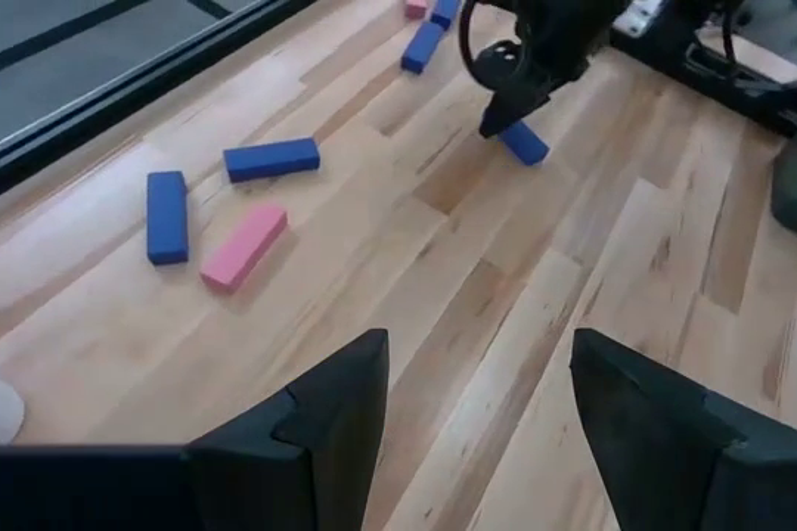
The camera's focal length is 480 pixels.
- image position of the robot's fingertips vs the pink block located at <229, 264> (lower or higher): lower
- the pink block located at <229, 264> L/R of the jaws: left
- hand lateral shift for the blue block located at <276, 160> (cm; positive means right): -14.8
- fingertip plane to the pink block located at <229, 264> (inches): 8.8
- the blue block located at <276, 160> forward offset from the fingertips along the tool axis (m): 0.306
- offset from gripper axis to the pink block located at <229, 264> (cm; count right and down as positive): (-16.2, 5.7)
